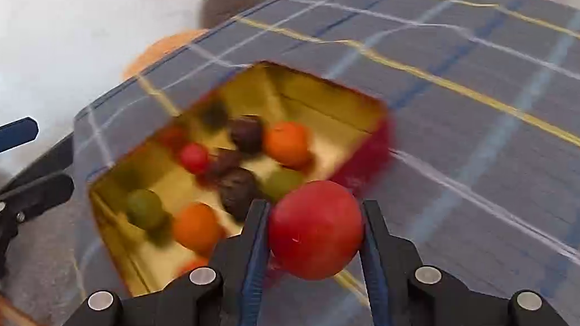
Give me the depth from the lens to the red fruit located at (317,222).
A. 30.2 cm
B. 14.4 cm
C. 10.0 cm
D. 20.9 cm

C

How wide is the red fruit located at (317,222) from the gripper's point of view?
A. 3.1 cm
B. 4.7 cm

A

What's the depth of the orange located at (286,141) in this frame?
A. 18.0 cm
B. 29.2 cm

B

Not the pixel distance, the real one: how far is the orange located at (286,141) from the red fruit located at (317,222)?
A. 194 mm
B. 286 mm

A

